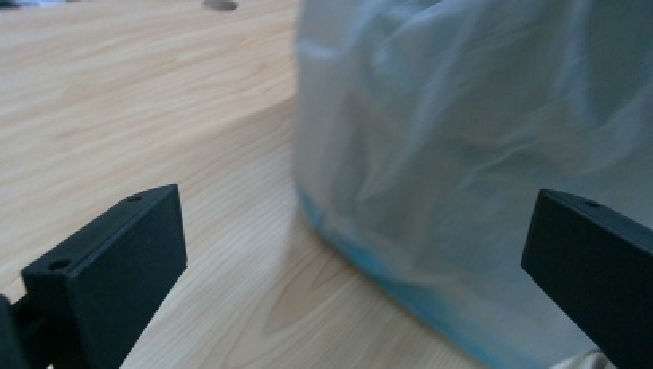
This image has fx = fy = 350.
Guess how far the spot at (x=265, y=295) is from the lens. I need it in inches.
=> 8.0 in
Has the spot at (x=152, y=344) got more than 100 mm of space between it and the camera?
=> Yes
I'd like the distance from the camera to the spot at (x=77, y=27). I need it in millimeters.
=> 379 mm
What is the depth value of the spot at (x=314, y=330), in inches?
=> 7.7 in
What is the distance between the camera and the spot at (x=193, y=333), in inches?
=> 7.2 in
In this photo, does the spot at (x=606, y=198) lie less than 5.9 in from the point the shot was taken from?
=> Yes
